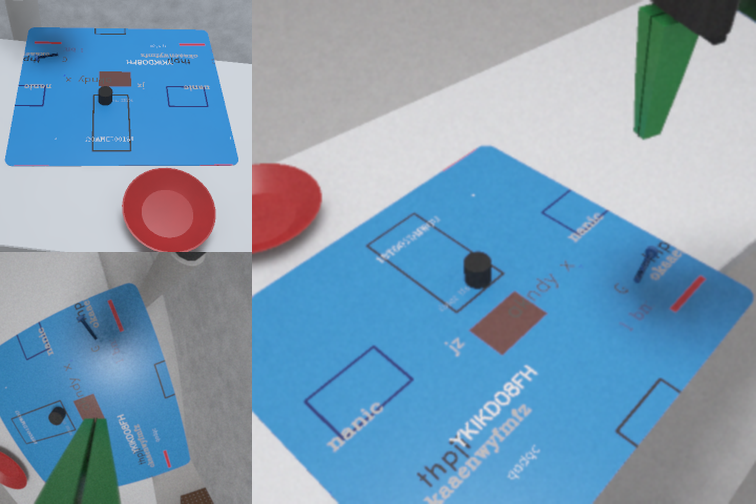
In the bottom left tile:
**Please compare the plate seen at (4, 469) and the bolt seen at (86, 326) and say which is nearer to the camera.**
The bolt.

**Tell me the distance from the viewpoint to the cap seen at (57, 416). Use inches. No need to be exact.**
13 inches.

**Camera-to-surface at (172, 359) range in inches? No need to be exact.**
42 inches.

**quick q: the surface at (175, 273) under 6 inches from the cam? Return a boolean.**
False

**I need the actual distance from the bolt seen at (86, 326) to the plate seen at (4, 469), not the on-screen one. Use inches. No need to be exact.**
20 inches.

